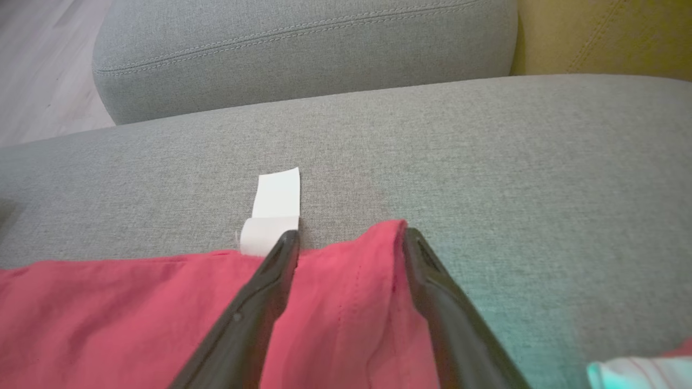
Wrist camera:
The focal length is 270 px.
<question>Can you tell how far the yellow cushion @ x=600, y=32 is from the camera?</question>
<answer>0.248 meters</answer>
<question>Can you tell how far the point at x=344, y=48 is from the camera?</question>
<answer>0.290 meters</answer>
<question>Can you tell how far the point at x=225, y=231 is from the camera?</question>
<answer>0.140 meters</answer>
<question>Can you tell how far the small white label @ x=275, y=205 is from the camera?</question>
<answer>0.145 meters</answer>
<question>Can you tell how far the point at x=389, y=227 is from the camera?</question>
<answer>0.120 meters</answer>
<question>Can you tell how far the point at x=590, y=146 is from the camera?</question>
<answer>0.146 meters</answer>
